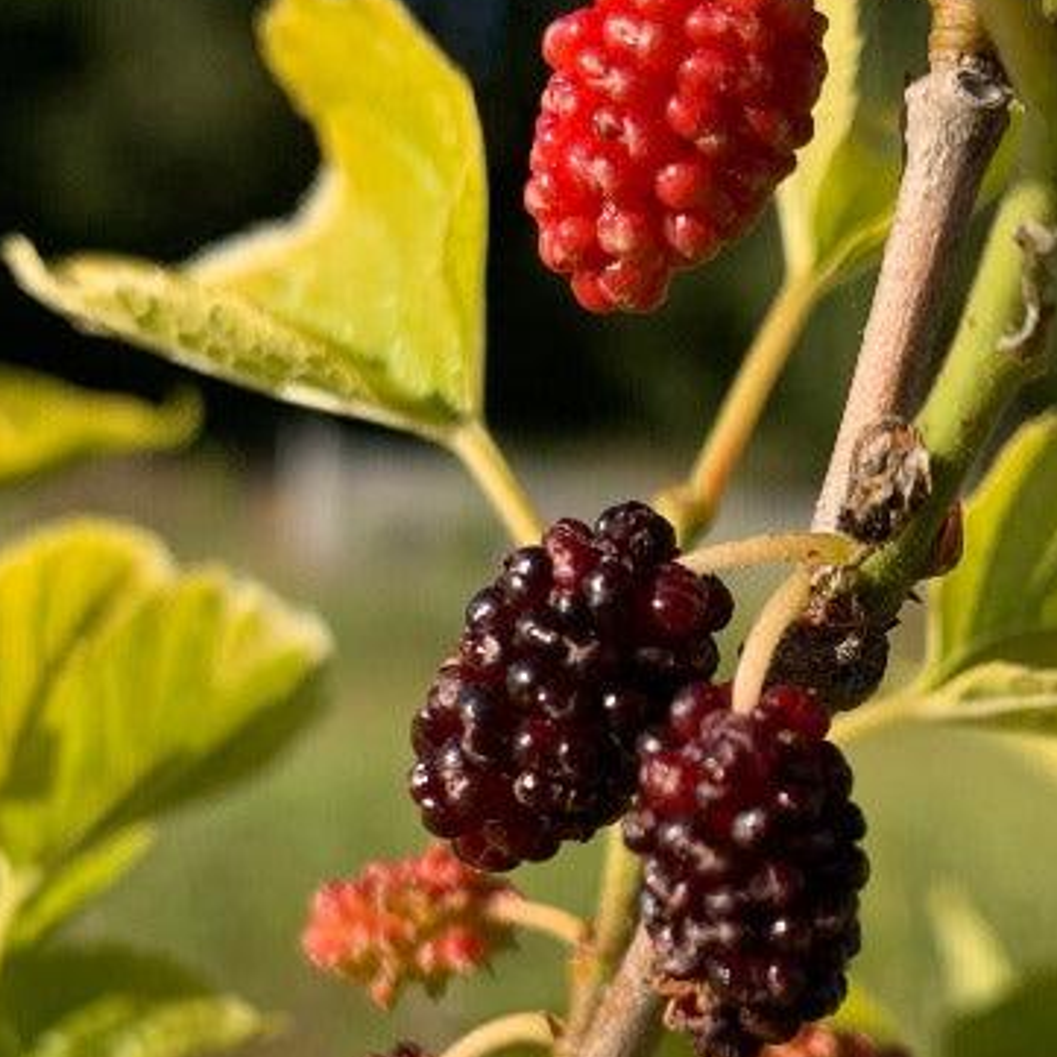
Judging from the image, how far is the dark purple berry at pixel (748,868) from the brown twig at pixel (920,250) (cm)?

approx. 4.0 cm

